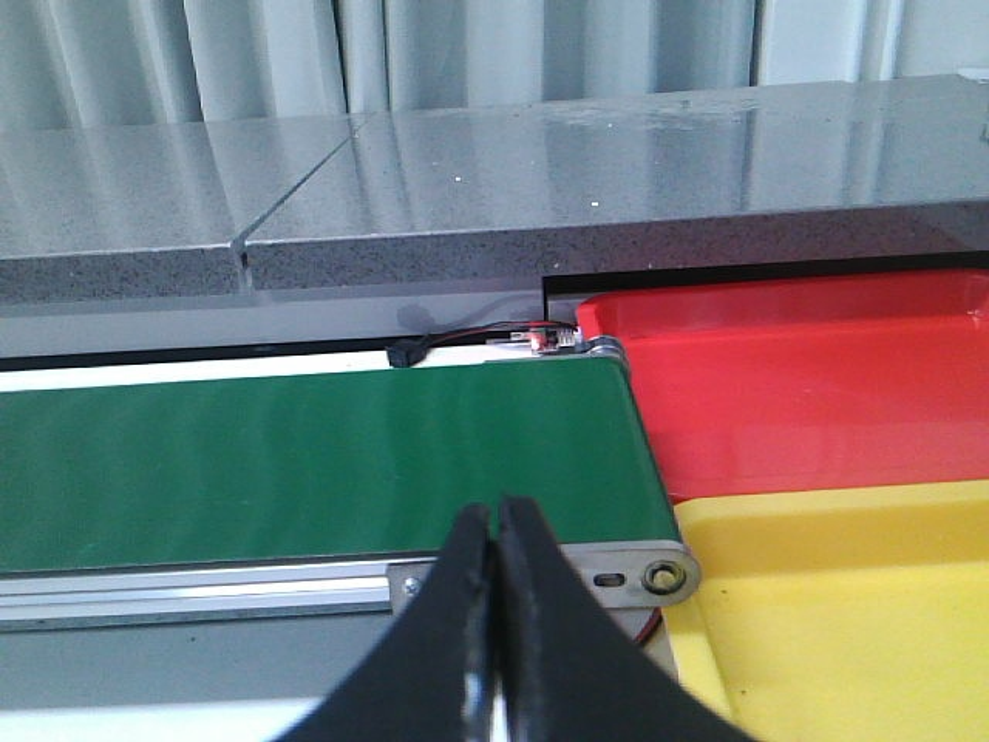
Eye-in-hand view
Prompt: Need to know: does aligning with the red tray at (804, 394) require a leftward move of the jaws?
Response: no

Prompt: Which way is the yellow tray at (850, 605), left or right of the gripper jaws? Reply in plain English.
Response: Hmm, right.

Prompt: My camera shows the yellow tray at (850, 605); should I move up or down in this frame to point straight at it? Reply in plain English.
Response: Shift down.

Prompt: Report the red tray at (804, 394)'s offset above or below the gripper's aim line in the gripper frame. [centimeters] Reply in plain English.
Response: It's 12.4 cm down in the gripper's frame.

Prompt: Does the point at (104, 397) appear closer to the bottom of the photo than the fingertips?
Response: No.

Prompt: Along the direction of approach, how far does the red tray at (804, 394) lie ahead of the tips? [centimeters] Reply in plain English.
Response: 34.4 cm along the approach axis.

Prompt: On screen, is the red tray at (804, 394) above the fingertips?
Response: Yes.

